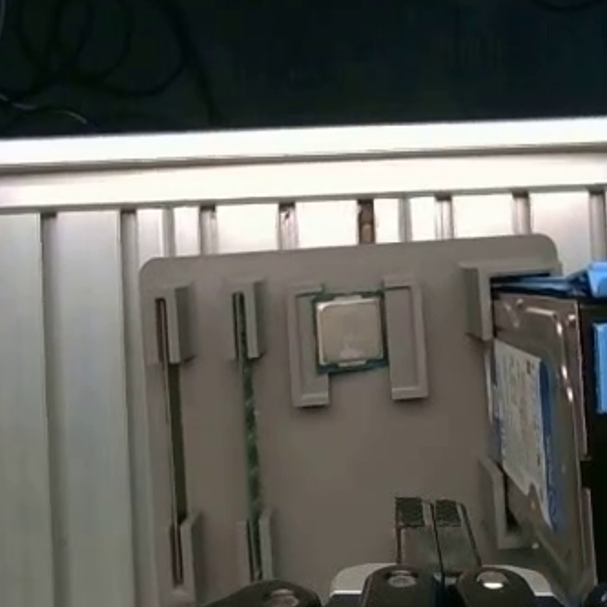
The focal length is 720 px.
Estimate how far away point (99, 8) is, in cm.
118.3
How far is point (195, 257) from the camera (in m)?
0.357
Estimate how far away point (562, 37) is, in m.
1.212
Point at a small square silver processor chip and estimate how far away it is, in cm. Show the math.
Location: (350, 343)
Edges: (348, 295), (351, 366)
Apparent size = √((351 − 348)² + (366 − 295)²) = 71 px
Physical size ≈ 3.4 cm
Depth = focal length × physical size / apparent size = 720 × 3.4 / 71 = 34.5 cm
